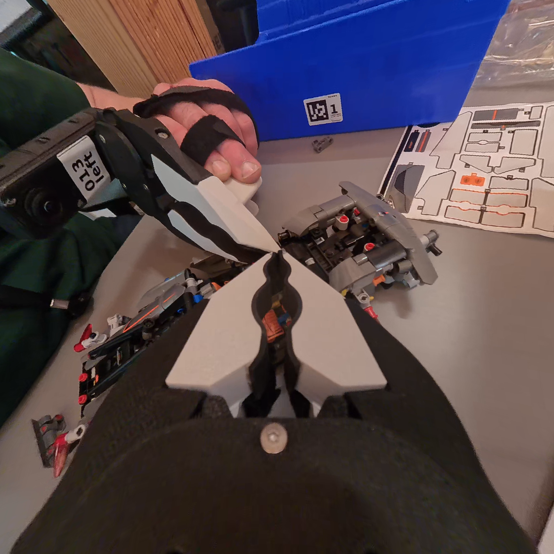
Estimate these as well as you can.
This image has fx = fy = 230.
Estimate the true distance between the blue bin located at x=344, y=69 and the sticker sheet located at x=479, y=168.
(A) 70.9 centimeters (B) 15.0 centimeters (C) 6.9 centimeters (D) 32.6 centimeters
B
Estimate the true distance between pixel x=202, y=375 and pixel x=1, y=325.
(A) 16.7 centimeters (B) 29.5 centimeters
B
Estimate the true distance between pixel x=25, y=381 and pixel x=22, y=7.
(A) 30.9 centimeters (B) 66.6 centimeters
B
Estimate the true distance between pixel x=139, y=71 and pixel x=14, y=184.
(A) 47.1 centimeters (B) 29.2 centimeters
A
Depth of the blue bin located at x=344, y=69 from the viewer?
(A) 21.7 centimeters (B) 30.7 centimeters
A
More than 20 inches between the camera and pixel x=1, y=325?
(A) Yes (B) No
B
